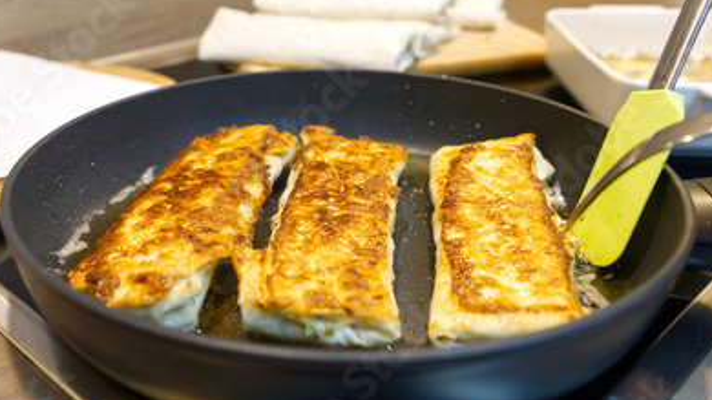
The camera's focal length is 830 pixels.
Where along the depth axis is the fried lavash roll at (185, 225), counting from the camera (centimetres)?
around 37.3 cm
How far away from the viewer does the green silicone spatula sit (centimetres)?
around 35.1 cm
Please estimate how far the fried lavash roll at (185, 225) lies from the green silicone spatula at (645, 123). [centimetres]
around 20.3 cm
